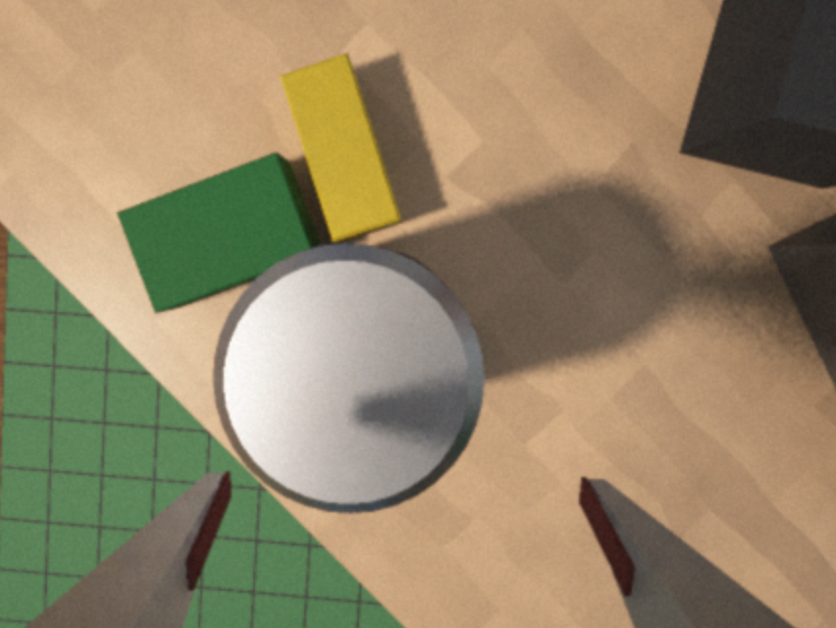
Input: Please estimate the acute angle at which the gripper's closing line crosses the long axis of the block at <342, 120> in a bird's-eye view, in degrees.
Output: 71
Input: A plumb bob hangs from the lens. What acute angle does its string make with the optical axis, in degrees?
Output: 5
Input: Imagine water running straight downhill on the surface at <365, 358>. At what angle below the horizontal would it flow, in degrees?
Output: 0
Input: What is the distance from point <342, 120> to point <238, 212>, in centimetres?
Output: 5.2
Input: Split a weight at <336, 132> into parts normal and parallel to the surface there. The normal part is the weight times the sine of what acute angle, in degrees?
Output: 90
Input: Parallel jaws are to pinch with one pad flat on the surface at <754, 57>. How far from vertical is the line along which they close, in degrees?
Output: 90
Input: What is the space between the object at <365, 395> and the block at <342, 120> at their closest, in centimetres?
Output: 0.5
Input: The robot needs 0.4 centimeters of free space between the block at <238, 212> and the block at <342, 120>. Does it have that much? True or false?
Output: True
